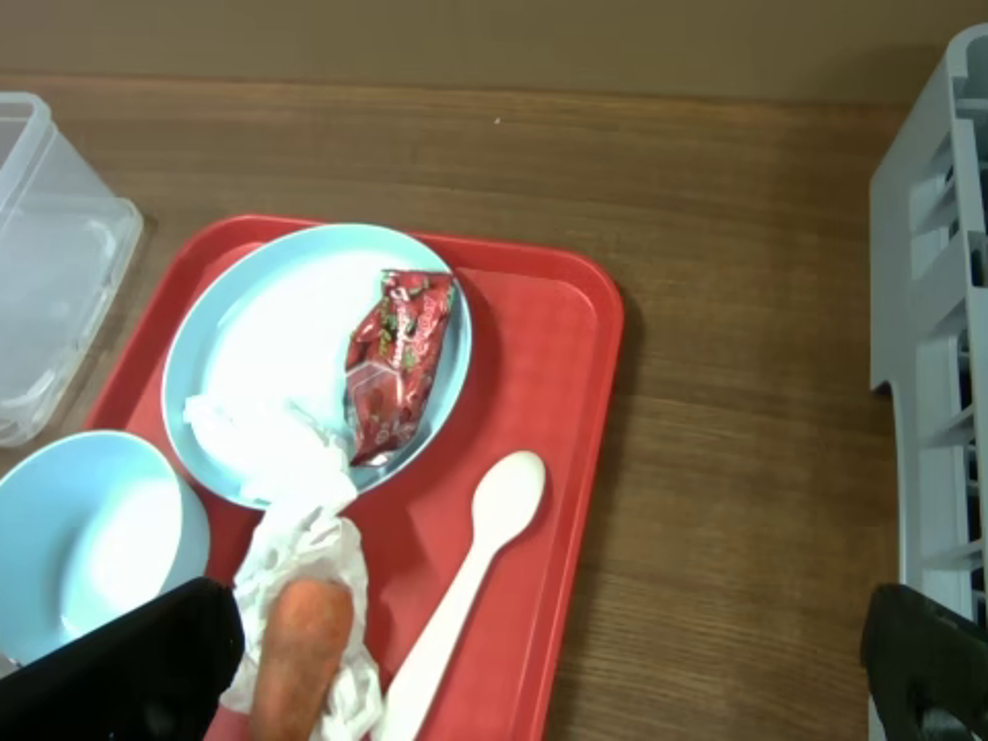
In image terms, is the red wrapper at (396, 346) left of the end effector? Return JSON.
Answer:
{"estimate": true}
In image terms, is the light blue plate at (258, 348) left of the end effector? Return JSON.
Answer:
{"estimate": true}
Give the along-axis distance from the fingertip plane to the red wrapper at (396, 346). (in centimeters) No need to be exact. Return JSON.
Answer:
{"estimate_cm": 28}
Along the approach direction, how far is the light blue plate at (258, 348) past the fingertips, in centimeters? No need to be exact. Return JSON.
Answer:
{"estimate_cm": 31}
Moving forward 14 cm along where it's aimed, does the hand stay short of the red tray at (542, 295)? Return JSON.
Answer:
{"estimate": true}
